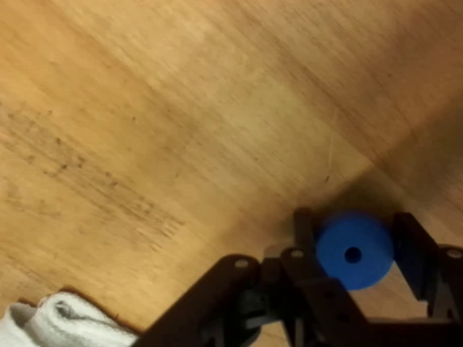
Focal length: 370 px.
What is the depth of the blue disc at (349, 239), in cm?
16.8
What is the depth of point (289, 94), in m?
0.156
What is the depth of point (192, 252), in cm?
18.1
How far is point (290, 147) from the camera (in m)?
0.163
